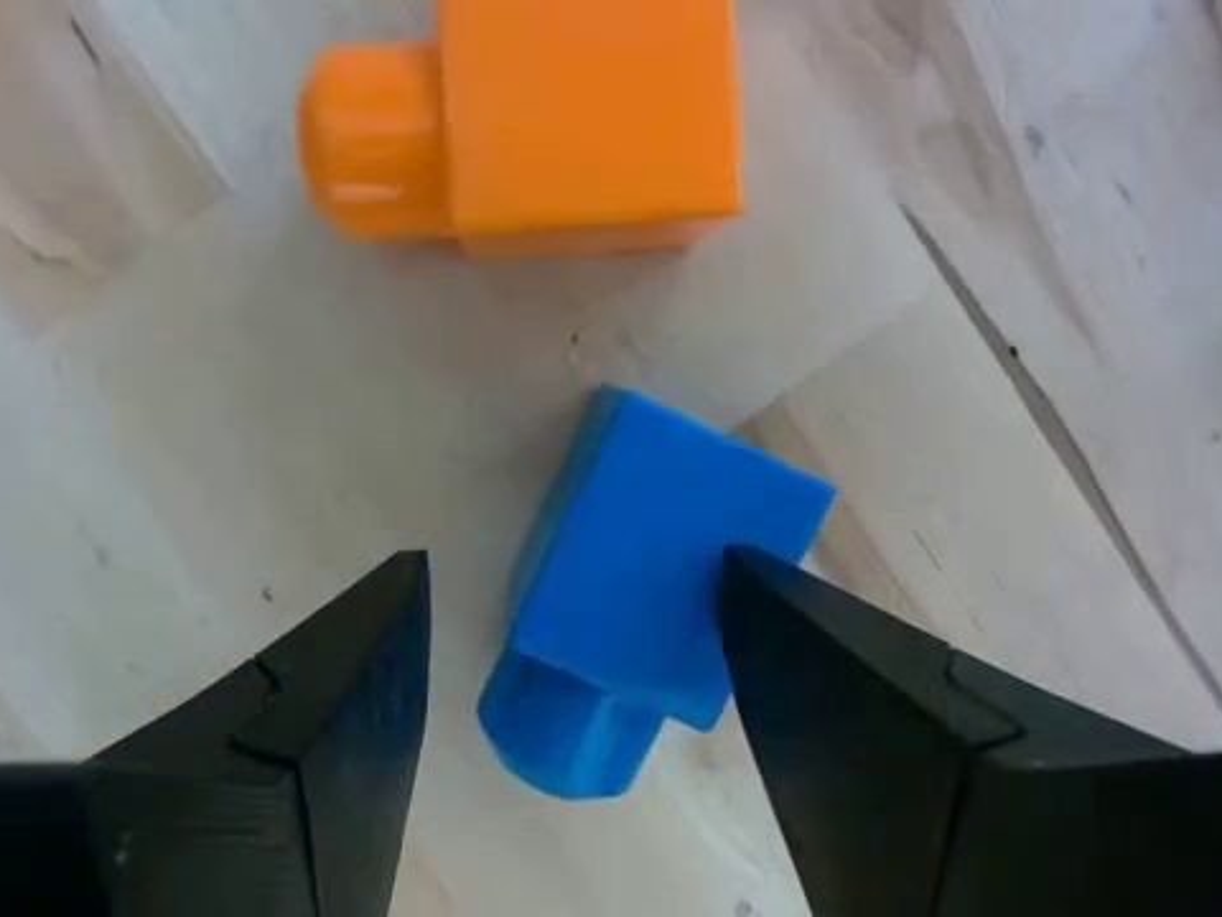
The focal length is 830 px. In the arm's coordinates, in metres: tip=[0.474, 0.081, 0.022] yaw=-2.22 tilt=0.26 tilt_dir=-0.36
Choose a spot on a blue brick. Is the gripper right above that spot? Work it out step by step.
Blue brick: at (647, 599)
Where the gripper would land: (597, 592)
Error right in the image ≈ 0.007 m
Error up in the image ≈ -0.001 m
Image right, in the arm's axes = (cos(yaw), sin(yaw)) = (cos(-2.22), sin(-2.22)) = (-0.605, -0.797)
Image up, in the arm's axes = (-sin(yaw), cos(yaw)) = (0.797, -0.605)
Move = error right × image right + error up × image up = 0.007 × (-0.605, -0.797) + (-0.001) × (0.797, -0.605) = (-0.005, -0.005) m
Goal = tip + move = (0.474, 0.081) + (-0.005, -0.005) = (0.469, 0.076) m
Length of the move = √((-0.005)² + (-0.005)²) = 0.007 m
Lined up (within 0.02 m)? 0.007 < 0.02, so yes
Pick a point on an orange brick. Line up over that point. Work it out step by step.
Orange brick: at (558, 115)
Where the gripper would land: (597, 592)
Error right in the image ≈ -0.006 m
Error up in the image ≈ 0.061 m
Image right, in the arm's axes = (cos(yaw), sin(yaw)) = (cos(-2.22), sin(-2.22)) = (-0.605, -0.797)
Image up, in the arm's axes = (-sin(yaw), cos(yaw)) = (0.797, -0.605)
Move = error right × image right + error up × image up = -0.006 × (-0.605, -0.797) + 0.061 × (0.797, -0.605) = (0.052, -0.032) m
Goal = tip + move = (0.474, 0.081) + (0.052, -0.032) = (0.526, 0.049) m
Length of the move = √(0.052² + (-0.032)²) = 0.061 m
Lined up before the move (within 0.02 m)? 0.061 ≥ 0.02, so no
